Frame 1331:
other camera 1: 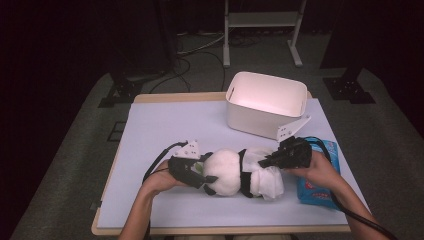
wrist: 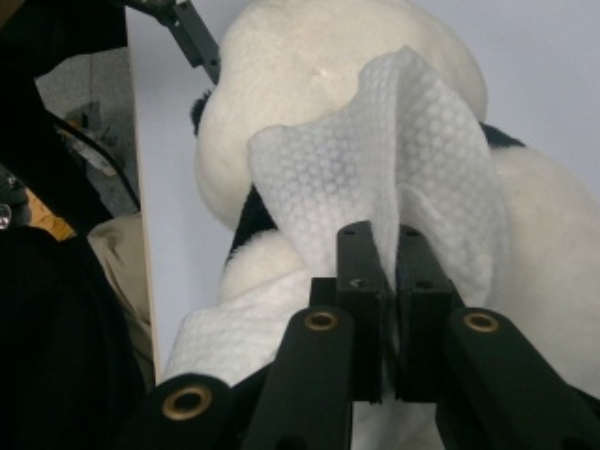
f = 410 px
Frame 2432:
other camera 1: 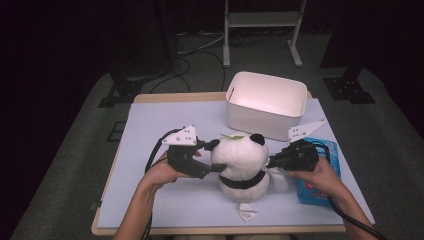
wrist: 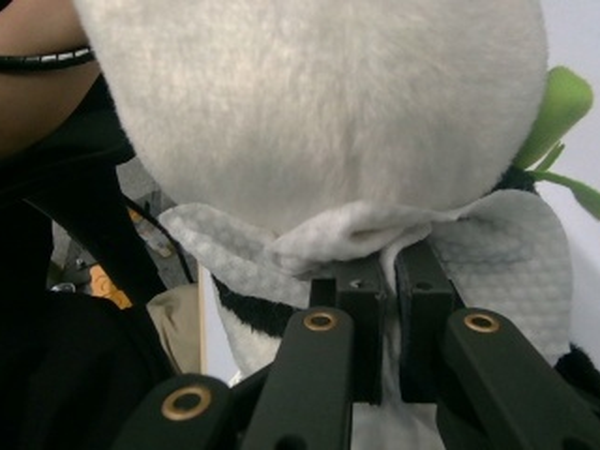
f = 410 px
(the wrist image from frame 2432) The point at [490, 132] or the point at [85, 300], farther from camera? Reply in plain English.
The point at [85, 300].
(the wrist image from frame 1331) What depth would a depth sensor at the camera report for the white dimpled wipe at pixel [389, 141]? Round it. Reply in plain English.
Approximately 10 cm.
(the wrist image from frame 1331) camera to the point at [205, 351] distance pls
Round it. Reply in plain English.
Depth: 10 cm.
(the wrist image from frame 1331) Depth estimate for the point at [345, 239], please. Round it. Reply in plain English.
I'd say 10 cm.
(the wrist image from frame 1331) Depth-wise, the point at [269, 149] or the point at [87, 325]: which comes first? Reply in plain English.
The point at [269, 149] sits closer.
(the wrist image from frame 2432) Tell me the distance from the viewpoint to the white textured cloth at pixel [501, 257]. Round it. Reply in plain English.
Roughly 10 cm.
